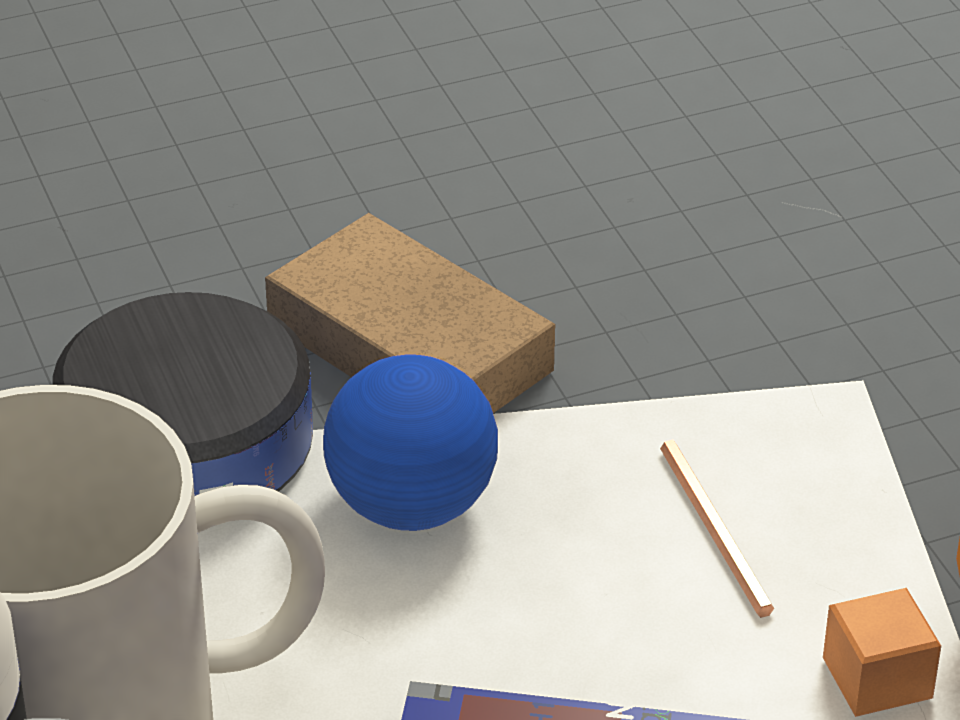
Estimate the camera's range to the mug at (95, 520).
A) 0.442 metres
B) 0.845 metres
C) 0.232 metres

B

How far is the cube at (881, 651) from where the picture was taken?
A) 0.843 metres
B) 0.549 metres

A

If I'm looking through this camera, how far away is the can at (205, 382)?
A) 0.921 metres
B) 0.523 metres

A

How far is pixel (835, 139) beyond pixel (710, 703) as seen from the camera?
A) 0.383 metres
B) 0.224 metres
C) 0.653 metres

B

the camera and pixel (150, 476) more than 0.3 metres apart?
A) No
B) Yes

B

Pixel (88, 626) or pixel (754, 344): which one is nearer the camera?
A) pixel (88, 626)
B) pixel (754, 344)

A

